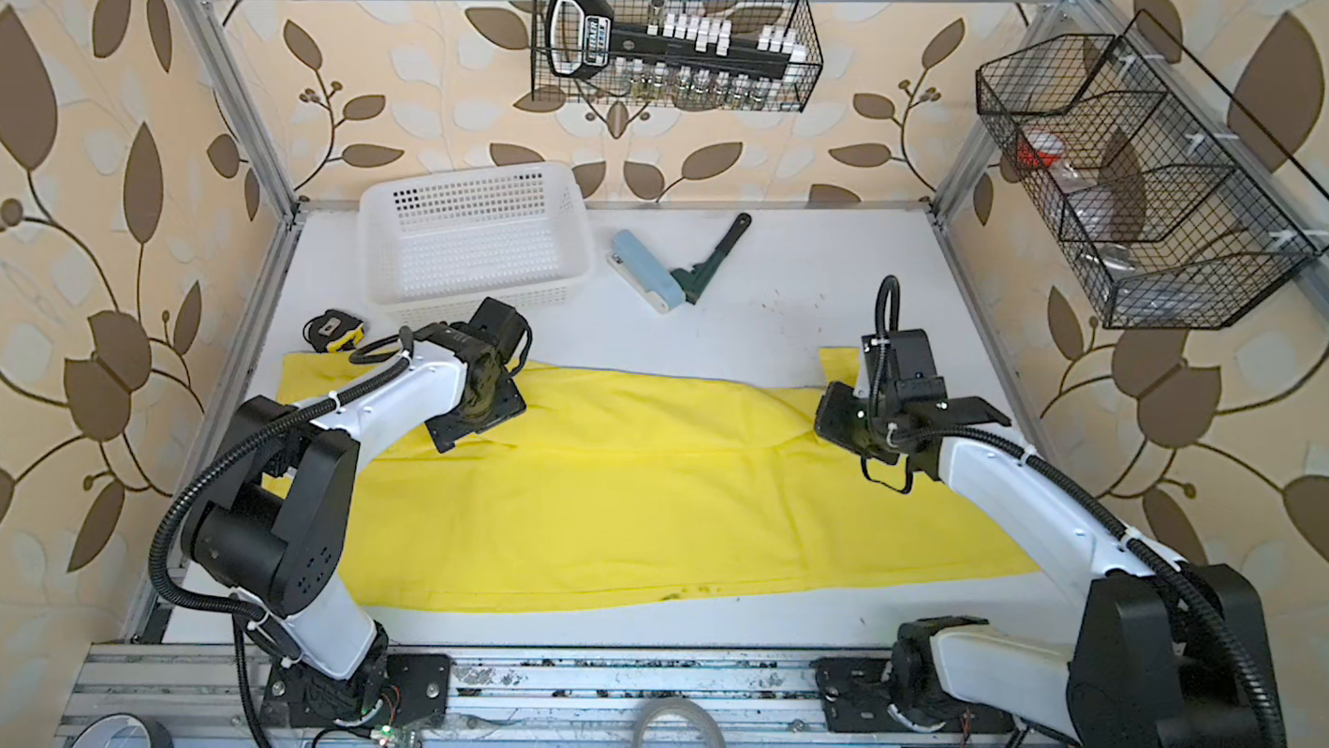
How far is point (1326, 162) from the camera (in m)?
0.64
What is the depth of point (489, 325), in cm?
75.3
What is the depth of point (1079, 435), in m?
0.95
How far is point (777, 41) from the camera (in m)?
0.83
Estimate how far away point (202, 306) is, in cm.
100.8
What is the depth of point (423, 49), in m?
1.02
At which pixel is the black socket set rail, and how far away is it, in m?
(583, 36), 0.866 m
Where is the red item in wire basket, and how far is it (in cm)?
(1046, 149), 82.4 cm
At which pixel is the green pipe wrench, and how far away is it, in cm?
(695, 279), 110.9 cm
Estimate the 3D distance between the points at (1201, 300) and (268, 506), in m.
0.84
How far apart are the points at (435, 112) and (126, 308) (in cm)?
51.8
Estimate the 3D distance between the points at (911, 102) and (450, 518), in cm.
93.4
